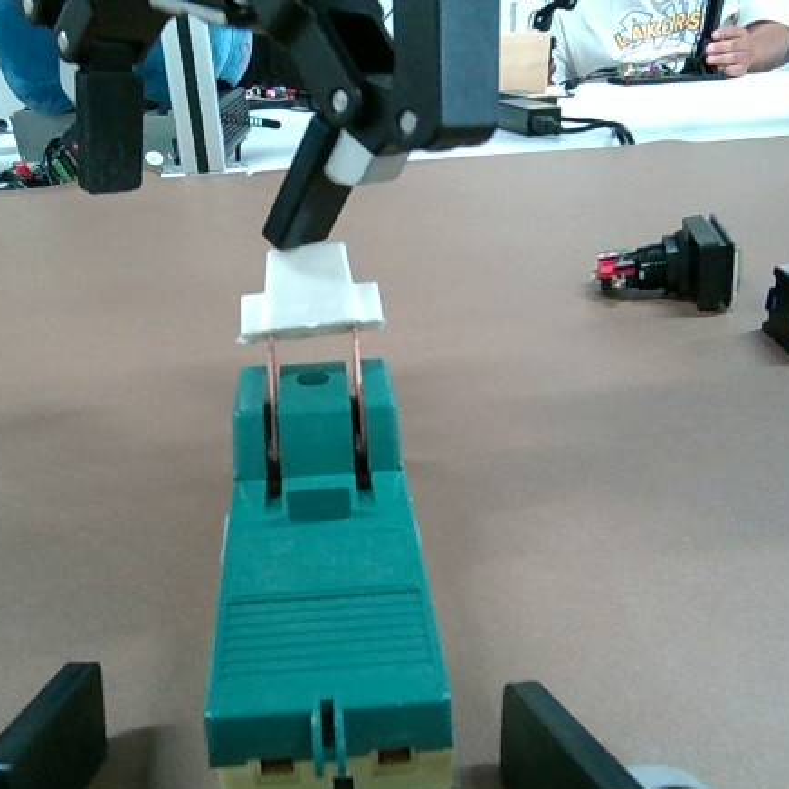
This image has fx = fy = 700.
Q1. After rotating the image 180 degrees, would the white lever be shown lower than the load switch?
A1. Yes.

Q2. Zoomed in at the bottom of this image and scrolling up, which of the load switch or the white lever comes into view first?
A2. The load switch.

